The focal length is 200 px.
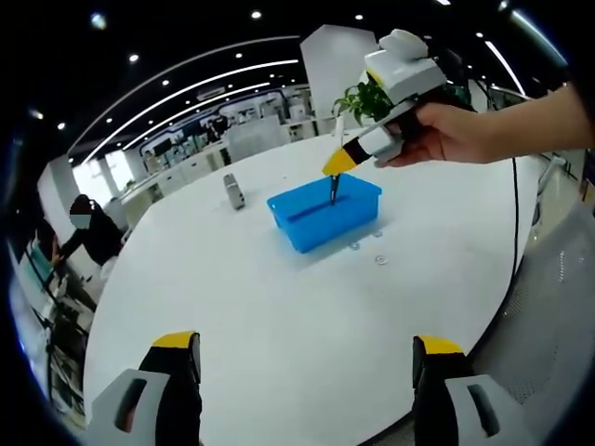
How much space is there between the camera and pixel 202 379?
0.160 meters

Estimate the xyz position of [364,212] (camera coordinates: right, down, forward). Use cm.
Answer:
(9.4, -4.5, 31.1)

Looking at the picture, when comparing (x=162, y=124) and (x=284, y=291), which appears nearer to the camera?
(x=284, y=291)

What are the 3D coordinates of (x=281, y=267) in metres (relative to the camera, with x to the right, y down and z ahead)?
(-0.039, 0.041, 0.285)

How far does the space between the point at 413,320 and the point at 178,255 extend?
17.83 inches

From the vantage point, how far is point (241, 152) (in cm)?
144.5

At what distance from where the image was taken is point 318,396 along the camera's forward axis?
0.139m

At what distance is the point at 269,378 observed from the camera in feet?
0.526

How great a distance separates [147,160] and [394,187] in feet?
18.052

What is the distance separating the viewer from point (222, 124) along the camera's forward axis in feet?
12.840

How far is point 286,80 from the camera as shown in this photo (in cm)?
376.5

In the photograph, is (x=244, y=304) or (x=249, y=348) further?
(x=244, y=304)

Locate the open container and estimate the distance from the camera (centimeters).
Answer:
(317, 228), 27.8 centimeters

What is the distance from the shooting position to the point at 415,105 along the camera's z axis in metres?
0.132

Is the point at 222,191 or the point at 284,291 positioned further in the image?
the point at 222,191

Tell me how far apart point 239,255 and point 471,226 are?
1.382 feet

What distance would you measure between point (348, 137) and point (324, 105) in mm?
2584

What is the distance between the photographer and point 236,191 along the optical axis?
444 millimetres
